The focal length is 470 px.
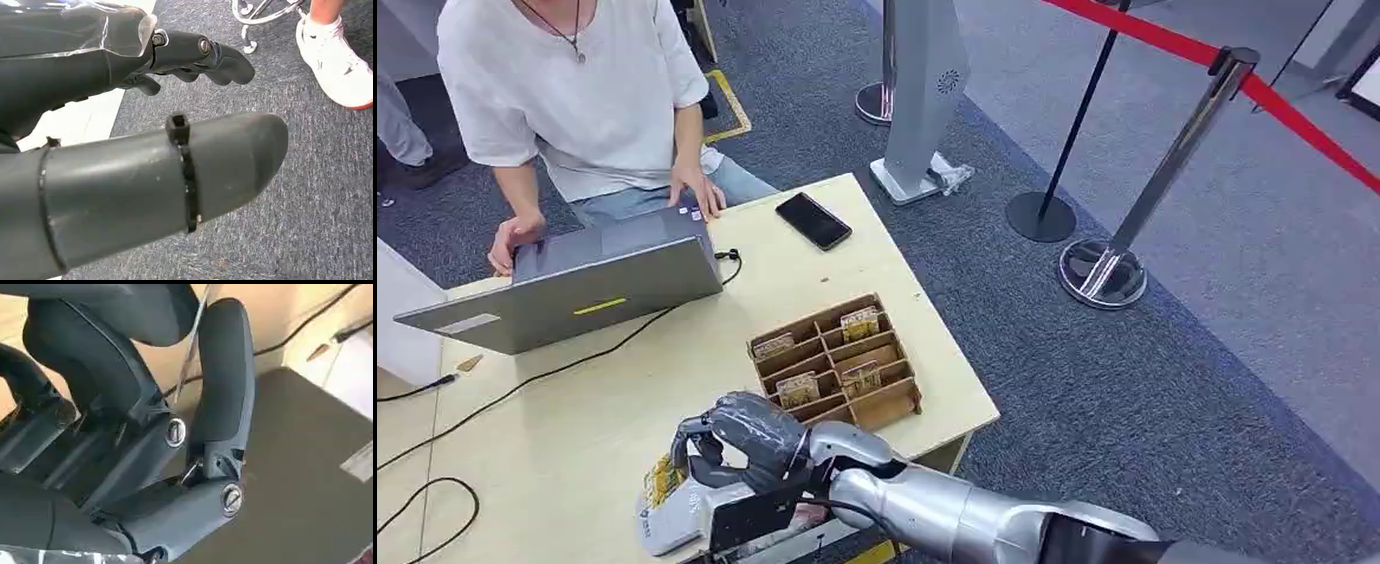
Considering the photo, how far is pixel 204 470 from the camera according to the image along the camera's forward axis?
0.13m

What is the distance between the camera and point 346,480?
43.6cm

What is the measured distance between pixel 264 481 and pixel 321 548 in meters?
0.09

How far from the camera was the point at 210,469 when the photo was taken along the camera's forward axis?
12.9cm

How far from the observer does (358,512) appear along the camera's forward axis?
0.41 m

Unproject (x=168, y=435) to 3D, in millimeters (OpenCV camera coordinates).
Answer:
(-5, 3, 138)

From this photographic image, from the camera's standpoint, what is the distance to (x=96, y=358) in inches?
4.98

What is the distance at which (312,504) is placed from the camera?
0.42 metres

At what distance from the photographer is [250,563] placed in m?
0.38

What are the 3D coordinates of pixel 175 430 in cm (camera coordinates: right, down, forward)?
(-0.3, 0.2, 14.0)

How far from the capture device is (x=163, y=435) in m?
0.14

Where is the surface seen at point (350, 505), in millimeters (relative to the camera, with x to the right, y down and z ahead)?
(145, 72, 413)

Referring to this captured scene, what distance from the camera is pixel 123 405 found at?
0.445ft
